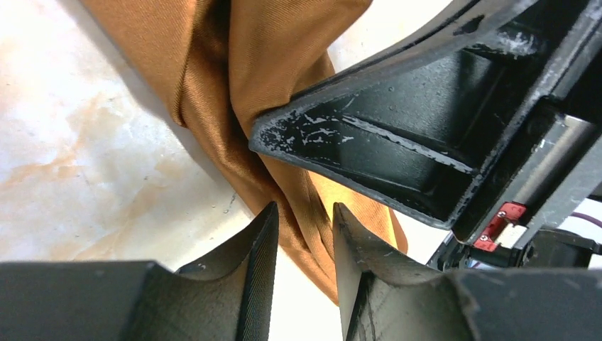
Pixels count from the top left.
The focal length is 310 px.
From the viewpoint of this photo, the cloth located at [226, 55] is 0.123 meters away.
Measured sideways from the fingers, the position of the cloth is 0.032 meters to the left.
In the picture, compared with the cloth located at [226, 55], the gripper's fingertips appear lower.
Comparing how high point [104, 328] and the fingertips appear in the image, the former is lower.
